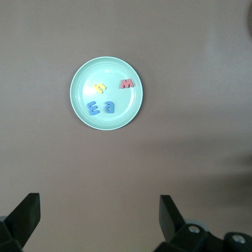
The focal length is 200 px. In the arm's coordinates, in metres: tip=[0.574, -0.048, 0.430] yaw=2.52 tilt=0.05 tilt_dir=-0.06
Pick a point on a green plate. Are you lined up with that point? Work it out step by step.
Green plate: pixel (116, 118)
Spot straight below the gripper: (116, 132)
Error right in the image ≈ 0.002 m
Error up in the image ≈ 0.040 m
Image right, in the arm's axes = (cos(yaw), sin(yaw)) = (cos(2.52), sin(2.52)) = (-0.813, 0.582)
Image up, in the arm's axes = (-sin(yaw), cos(yaw)) = (-0.582, -0.813)
Move = error right × image right + error up × image up = 0.002 × (-0.813, 0.582) + 0.040 × (-0.582, -0.813) = (-0.025, -0.031) m
Target = tip + move = (0.574, -0.048) + (-0.025, -0.031) = (0.549, -0.079) m
Length of the move = √((-0.025)² + (-0.031)²) = 0.040 m
Lined up (within 0.02 m)? 0.040 ≥ 0.02, so no
